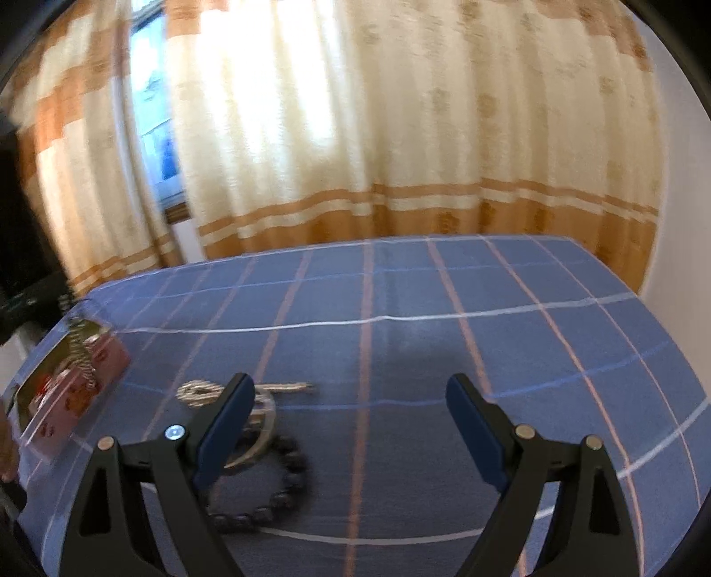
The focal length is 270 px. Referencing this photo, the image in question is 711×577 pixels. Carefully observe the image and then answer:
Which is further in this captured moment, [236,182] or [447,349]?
[236,182]

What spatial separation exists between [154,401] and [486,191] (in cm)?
86.5

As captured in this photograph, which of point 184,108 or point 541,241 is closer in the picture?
point 541,241

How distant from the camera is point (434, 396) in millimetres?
177

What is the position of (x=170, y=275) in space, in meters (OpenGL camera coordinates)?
(-0.340, 0.054, -0.445)

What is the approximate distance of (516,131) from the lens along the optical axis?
0.573m

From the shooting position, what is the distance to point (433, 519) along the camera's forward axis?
10.6 cm

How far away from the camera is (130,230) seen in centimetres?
68.9

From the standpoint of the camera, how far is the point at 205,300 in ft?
1.132

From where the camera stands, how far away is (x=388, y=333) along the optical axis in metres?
0.239

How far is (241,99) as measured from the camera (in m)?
0.533

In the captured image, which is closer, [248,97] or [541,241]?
[541,241]

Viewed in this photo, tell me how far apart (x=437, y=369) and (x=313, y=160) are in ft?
2.265

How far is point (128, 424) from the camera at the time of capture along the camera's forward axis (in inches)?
6.90

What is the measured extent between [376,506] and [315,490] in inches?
1.45

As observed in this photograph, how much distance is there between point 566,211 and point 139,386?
3.678 ft

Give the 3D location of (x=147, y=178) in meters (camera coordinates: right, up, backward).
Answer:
(-0.697, 0.436, -0.686)

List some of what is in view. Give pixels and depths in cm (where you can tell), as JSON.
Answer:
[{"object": "blue checked cloth", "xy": [445, 337], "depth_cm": 22.3}, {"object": "dark bead bracelet", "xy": [278, 497]}, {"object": "metal bangle", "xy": [265, 428]}, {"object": "open tin", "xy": [71, 400]}, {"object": "pale rope-like strand", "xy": [200, 393]}]
